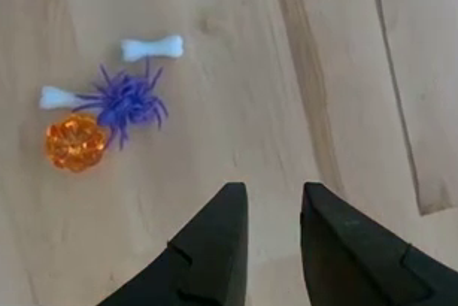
Query: Is the orange ball near (76,142) more than 0.012 meters in width?
Result: Yes
Query: If I'm looking through this camera, how far away is the purple spider near (126,99), in meters? Tell me briefly.
Result: About 0.198 meters from the camera.
Query: What is the depth value of the orange ball near (76,142), in meters? Tell me briefly.
Result: I'd estimate 0.192 meters.
